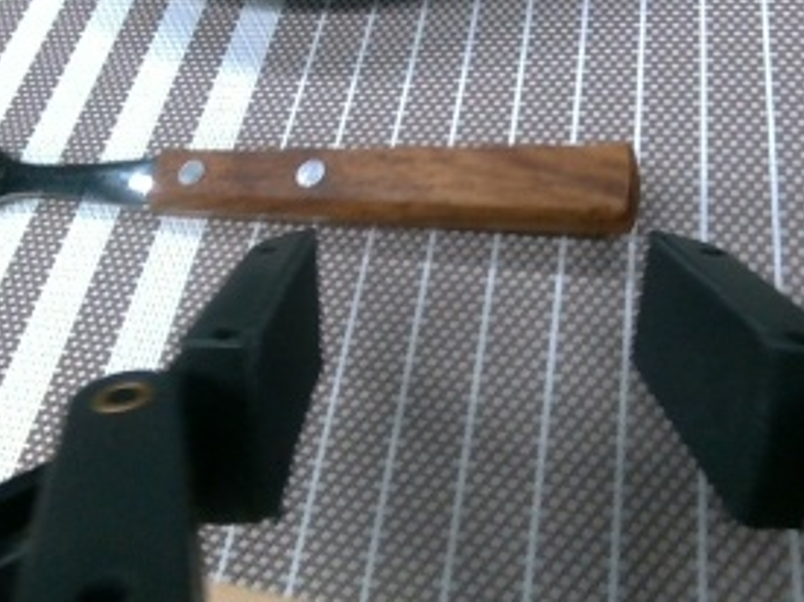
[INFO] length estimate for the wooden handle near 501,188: 9.8 centimetres
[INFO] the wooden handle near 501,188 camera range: 11.5 centimetres
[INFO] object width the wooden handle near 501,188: 1.4 centimetres
